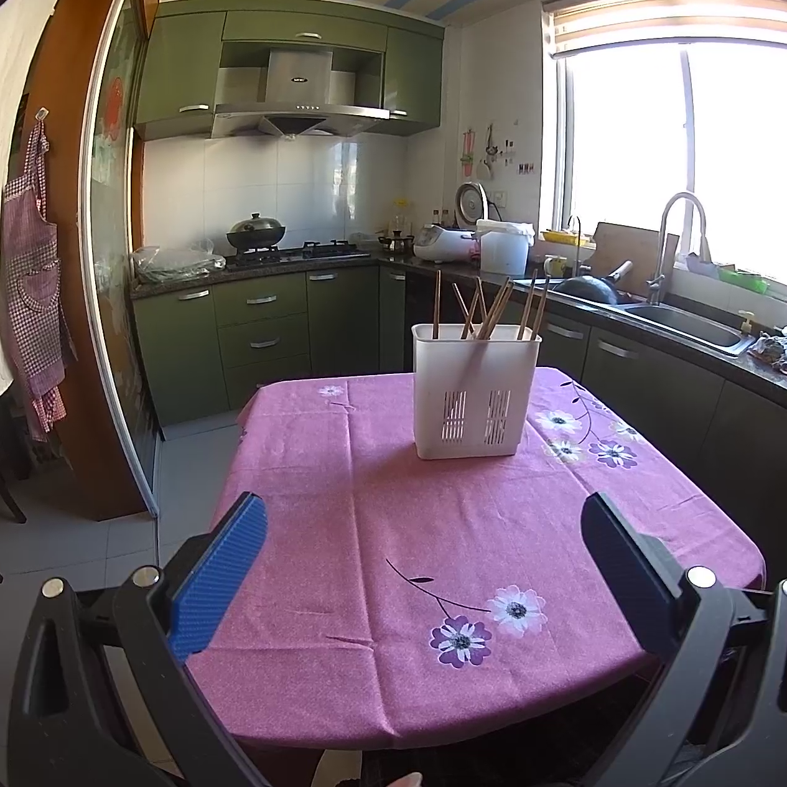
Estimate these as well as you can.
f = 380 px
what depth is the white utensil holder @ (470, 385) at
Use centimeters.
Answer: 43.1 cm.
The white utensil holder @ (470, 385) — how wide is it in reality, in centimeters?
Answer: 13.7 cm.
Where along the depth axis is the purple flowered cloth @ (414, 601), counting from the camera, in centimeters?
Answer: 28.7 cm.
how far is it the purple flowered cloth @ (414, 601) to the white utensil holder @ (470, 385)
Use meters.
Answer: 0.241 m.
